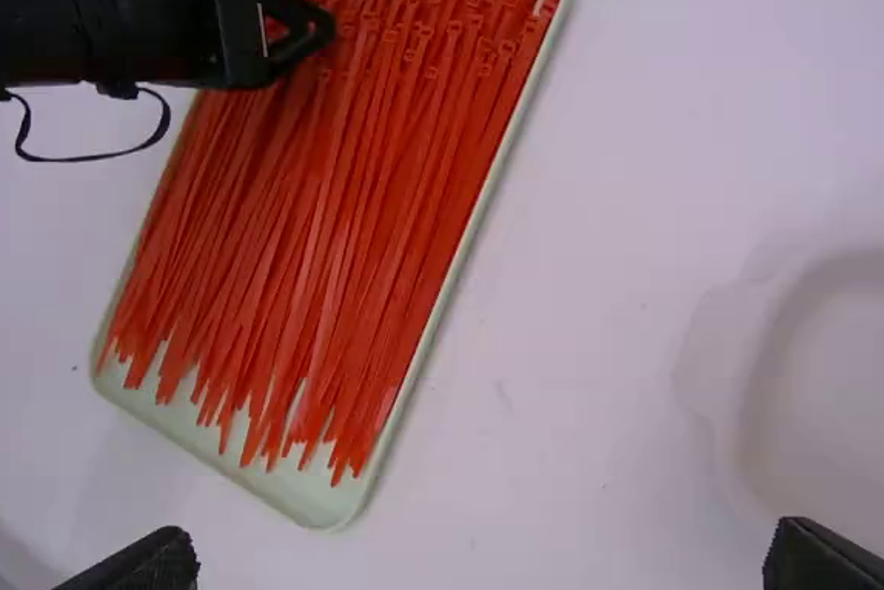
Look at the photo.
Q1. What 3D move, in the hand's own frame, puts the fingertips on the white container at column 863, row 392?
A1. 17.1 cm right, then 6.8 cm down, then 16.2 cm forward

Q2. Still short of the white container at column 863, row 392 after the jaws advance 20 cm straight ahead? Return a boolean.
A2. False

